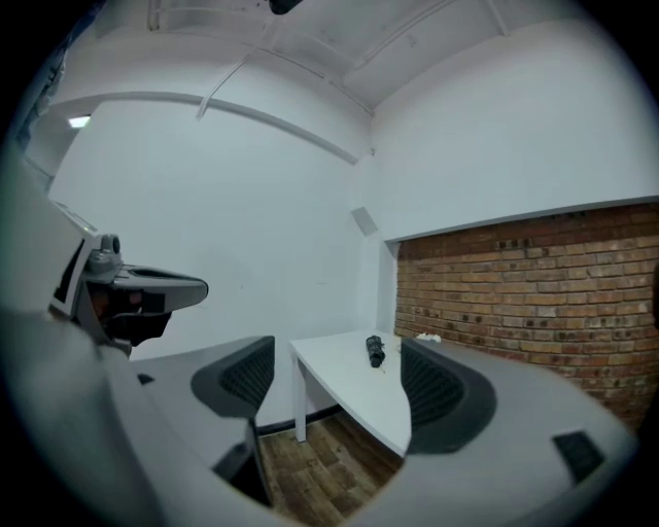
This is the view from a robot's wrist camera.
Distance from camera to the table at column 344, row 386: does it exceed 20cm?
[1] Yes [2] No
1
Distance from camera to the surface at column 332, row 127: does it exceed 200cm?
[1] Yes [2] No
2
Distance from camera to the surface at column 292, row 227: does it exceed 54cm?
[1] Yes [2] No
1
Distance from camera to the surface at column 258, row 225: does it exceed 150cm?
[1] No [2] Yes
1
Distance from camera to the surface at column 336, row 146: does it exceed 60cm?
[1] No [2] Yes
2
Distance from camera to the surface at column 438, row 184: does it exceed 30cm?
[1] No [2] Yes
2
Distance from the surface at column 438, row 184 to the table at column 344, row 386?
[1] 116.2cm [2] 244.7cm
1
